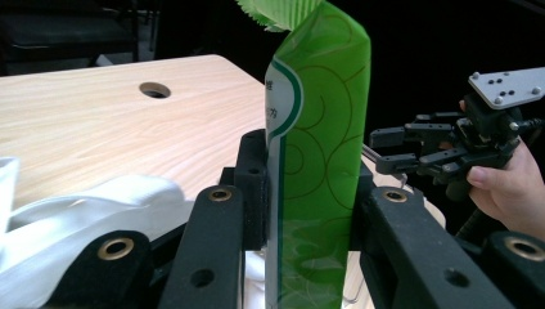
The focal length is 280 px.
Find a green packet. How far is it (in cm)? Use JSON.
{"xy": [319, 71], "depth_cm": 6.9}
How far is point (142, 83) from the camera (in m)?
0.46
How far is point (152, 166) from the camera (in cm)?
33.6
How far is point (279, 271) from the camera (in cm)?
8.6
